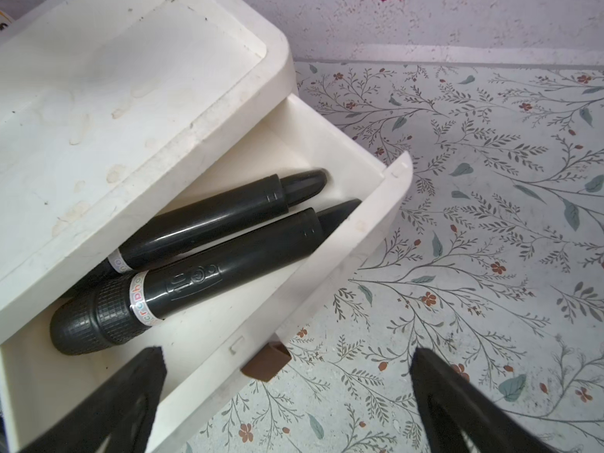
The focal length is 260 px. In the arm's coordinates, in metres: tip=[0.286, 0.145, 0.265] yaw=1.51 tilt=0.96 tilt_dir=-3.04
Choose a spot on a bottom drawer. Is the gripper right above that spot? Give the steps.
Bottom drawer: at (212, 336)
Going straight down, the gripper lands at: (335, 362)
Error right in the picture ≈ -0.080 m
Error up in the picture ≈ 0.015 m
Picture right, in the arm's axes = (cos(yaw), sin(yaw)) = (cos(1.51), sin(1.51)) = (0.061, 0.998)
Picture up, in the arm's axes = (-sin(yaw), cos(yaw)) = (-0.998, 0.061)
Move = error right * picture right + error up * picture up = -0.080 * (0.061, 0.998) + 0.015 * (-0.998, 0.061) = (-0.020, -0.079) m
New position = tip + move = (0.286, 0.145) + (-0.020, -0.079) = (0.266, 0.066) m
Distance to move = sqrt((-0.020)^2 + (-0.079)^2) = 0.081 m
Lined up (within 0.02 m)? 0.081 >= 0.02, so no
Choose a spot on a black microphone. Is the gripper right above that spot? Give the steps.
Black microphone: at (130, 302)
Going straight down, the gripper lands at: (335, 362)
Error right in the picture ≈ -0.122 m
Error up in the picture ≈ 0.033 m
Picture right, in the arm's axes = (cos(yaw), sin(yaw)) = (cos(1.51), sin(1.51)) = (0.061, 0.998)
Picture up, in the arm's axes = (-sin(yaw), cos(yaw)) = (-0.998, 0.061)
Move = error right * picture right + error up * picture up = -0.122 * (0.061, 0.998) + 0.033 * (-0.998, 0.061) = (-0.040, -0.120) m
New position = tip + move = (0.286, 0.145) + (-0.040, -0.120) = (0.246, 0.025) m
Distance to move = sqrt((-0.040)^2 + (-0.120)^2) = 0.126 m
Lined up (within 0.02 m)? 0.126 >= 0.02, so no
